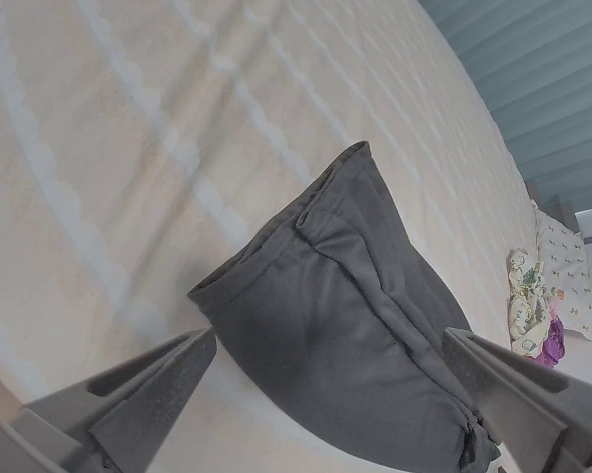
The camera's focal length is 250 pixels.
- Which has the larger distance to the camera, the spot at pixel (364, 329) or the spot at pixel (472, 216)? Answer in a sentence.
- The spot at pixel (472, 216) is the farther one.
- how far away is the spot at pixel (429, 317) from the camera in this shot
(in meters) Answer in a sentence.
- That's 0.252 m.
- Say the depth of the spot at pixel (405, 145). (in meters) Tell me briefly.
- Maybe 0.304 m.
- Which lies at a shorter distance from the camera: the spot at pixel (382, 186) or the spot at pixel (234, 206)? Answer in a sentence.
- The nearer one is the spot at pixel (234, 206).
- Give me the direct distance from the spot at pixel (500, 337) to the spot at pixel (382, 186). (in meters) Tell me briefly.
- Close to 0.455 m.
- Judging from the image, how far is the spot at pixel (405, 145) from the spot at pixel (234, 206)? (in meters) Tell me briefly.
- Around 0.257 m.
- The spot at pixel (500, 337) — depth? (in meters) Answer in a sentence.
- That's 0.394 m.
